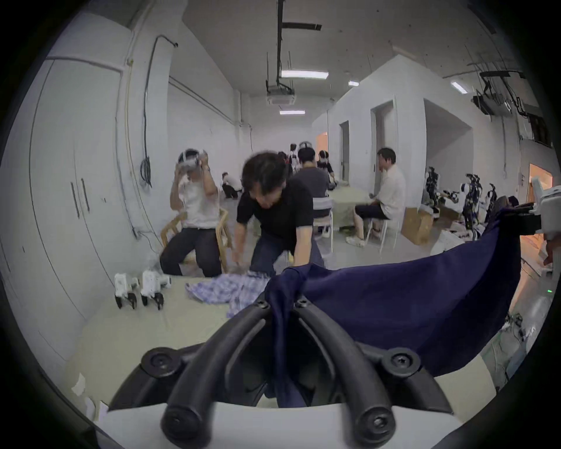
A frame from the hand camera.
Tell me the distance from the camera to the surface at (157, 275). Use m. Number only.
0.72
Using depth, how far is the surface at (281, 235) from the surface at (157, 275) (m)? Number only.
0.80
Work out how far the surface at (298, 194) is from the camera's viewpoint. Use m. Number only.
0.91
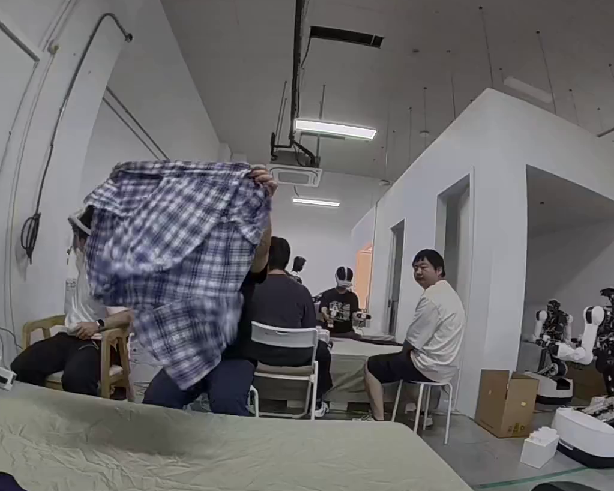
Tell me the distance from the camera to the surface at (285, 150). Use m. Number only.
6.43
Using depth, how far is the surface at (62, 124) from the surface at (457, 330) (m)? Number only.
3.21
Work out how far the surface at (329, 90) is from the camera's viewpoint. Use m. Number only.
7.06
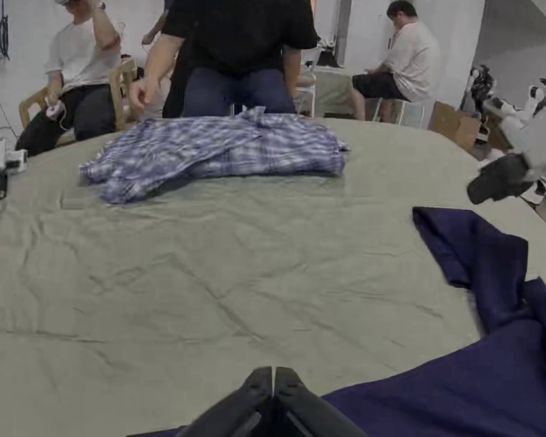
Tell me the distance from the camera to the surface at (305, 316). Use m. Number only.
0.25
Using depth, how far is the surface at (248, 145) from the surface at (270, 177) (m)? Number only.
0.07
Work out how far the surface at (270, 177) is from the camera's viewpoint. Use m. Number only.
0.46
